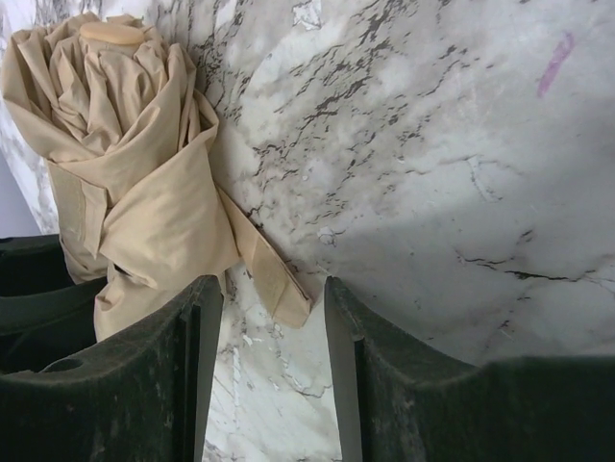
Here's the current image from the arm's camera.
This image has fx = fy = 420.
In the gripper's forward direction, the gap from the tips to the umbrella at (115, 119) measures 4.5 centimetres.
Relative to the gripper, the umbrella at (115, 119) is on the left.
